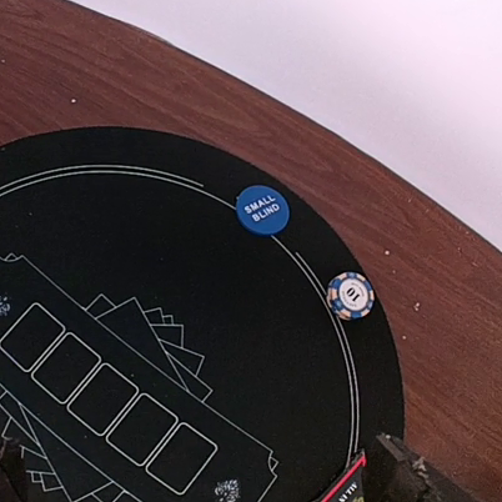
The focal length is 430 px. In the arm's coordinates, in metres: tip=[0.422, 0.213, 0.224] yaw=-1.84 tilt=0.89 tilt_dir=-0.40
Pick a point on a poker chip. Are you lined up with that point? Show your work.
Poker chip: pixel (350, 296)
Going straight down, the gripper lands at: (156, 453)
Offset right in the image ≈ 0.155 m
Offset up in the image ≈ 0.118 m
Image right, in the arm's axes = (cos(yaw), sin(yaw)) = (cos(-1.84), sin(-1.84)) = (-0.266, -0.964)
Image up, in the arm's axes = (-sin(yaw), cos(yaw)) = (0.964, -0.266)
Move = offset right · image right + offset up · image up = 0.155 · (-0.266, -0.964) + 0.118 · (0.964, -0.266) = (0.073, -0.181) m
Target = tip + move = (0.422, 0.213) + (0.073, -0.181) = (0.495, 0.032) m
Length of the move = √(0.073² + (-0.181)²) = 0.195 m
Lined up (within 0.02 m)? 0.195 ≥ 0.02, so no
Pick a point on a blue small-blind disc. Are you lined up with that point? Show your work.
Blue small-blind disc: pixel (264, 210)
Going straight down, the gripper lands at: (156, 453)
Offset right in the image ≈ 0.089 m
Offset up in the image ≈ 0.199 m
Image right, in the arm's axes = (cos(yaw), sin(yaw)) = (cos(-1.84), sin(-1.84)) = (-0.266, -0.964)
Image up, in the arm's axes = (-sin(yaw), cos(yaw)) = (0.964, -0.266)
Move = offset right · image right + offset up · image up = 0.089 · (-0.266, -0.964) + 0.199 · (0.964, -0.266) = (0.168, -0.139) m
Target = tip + move = (0.422, 0.213) + (0.168, -0.139) = (0.590, 0.074) m
Length of the move = √(0.168² + (-0.139)²) = 0.218 m
Lined up (within 0.02 m)? 0.218 ≥ 0.02, so no
